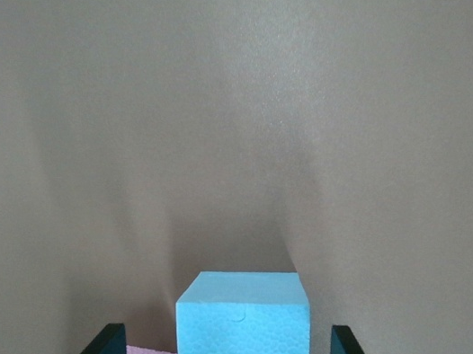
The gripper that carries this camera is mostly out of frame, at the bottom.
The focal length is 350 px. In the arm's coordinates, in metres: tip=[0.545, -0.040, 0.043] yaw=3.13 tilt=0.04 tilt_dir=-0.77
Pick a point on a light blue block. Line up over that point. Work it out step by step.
Light blue block: at (242, 321)
Going straight down, the gripper lands at: (228, 344)
Gap right in the picture ≈ 0.008 m
Gap up in the picture ≈ 0.015 m
Picture right, in the arm's axes = (cos(yaw), sin(yaw)) = (cos(3.13), sin(3.13)) = (-1.000, 0.012)
Picture up, in the arm's axes = (-sin(yaw), cos(yaw)) = (-0.012, -1.000)
Move = gap right × picture right + gap up × picture up = 0.008 × (-1.000, 0.012) + 0.015 × (-0.012, -1.000) = (-0.008, -0.015) m
Target = tip + move = (0.545, -0.040) + (-0.008, -0.015) = (0.537, -0.055) m
Length of the move = √((-0.008)² + (-0.015)²) = 0.017 m
Lined up to begin with (within 0.02 m)? 0.017 < 0.02, so yes
